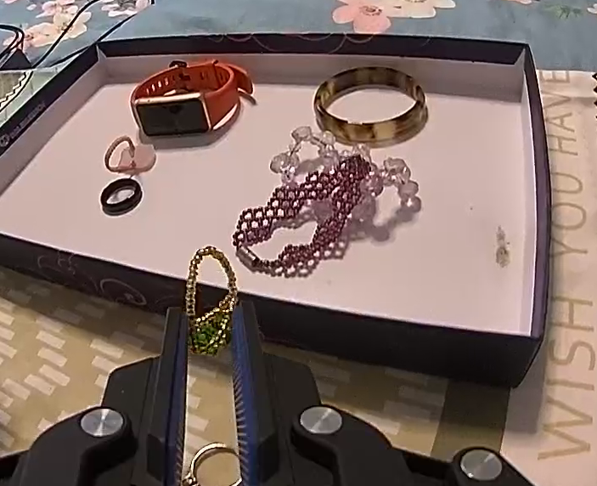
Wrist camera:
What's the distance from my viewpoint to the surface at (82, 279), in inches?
8.3 in.
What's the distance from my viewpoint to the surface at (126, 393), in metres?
0.090 m.
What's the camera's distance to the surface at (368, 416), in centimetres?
17.1 cm.
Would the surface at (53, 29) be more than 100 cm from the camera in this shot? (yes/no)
No.
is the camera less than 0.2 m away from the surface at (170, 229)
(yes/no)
No.
